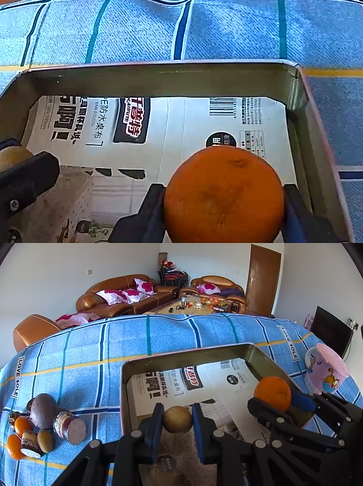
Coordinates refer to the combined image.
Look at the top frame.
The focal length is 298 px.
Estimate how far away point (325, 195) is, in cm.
11.9
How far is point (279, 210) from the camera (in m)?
0.099
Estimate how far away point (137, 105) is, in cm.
20.6
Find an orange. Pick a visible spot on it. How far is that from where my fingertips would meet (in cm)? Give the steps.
Where the fingertips would meet: at (222, 196), depth ≈ 12.9 cm
Orange: at (225, 207), depth ≈ 9.4 cm
Forward = object depth − fingertip depth = 9.4 − 12.9 = -3.5 cm
Right of the fingertips ≈ 0.0 cm
Down from the fingertips ≈ -0.6 cm
Distance = √(forward² + right² + down²) = √((-3.5)² + 0.0² + (-0.6)²) = 3.6 cm
